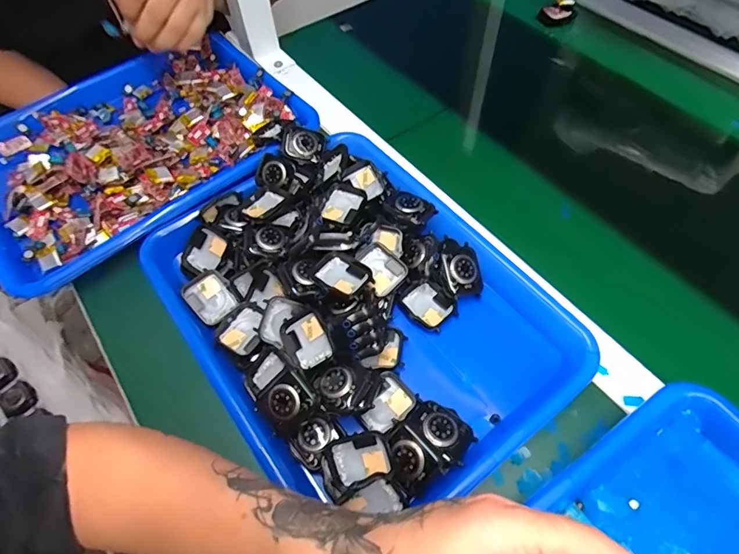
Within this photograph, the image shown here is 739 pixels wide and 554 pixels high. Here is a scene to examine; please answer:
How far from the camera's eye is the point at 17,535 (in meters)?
0.254

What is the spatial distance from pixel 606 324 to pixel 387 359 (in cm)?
95.5

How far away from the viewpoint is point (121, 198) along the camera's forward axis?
1.468 ft

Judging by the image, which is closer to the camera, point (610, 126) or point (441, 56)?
point (610, 126)

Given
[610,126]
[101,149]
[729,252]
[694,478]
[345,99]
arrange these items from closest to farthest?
[694,478]
[101,149]
[610,126]
[345,99]
[729,252]

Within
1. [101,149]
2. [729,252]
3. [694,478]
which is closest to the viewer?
[694,478]

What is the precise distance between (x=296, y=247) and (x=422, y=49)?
0.581 metres

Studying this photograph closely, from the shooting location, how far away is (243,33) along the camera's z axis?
0.573 metres

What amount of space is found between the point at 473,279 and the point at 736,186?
820 mm

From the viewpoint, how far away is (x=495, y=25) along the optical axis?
0.797 metres

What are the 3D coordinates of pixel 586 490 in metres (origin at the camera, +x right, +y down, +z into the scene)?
(0.146, 0.144, 0.304)

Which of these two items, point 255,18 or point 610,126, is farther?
point 610,126

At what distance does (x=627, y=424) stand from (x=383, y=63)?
683mm

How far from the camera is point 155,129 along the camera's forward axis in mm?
492

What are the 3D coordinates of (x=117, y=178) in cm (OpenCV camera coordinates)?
(-25.2, -9.8, 45.3)

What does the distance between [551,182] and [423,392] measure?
82.3 cm

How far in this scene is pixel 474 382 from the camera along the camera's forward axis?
35.6cm

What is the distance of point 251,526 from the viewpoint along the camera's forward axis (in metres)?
0.232

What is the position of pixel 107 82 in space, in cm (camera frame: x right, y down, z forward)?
(-30.6, -22.7, 52.8)

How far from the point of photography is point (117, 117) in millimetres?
522

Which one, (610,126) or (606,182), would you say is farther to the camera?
(606,182)

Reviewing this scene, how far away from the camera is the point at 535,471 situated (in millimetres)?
322

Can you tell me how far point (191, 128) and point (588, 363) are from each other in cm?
44.5
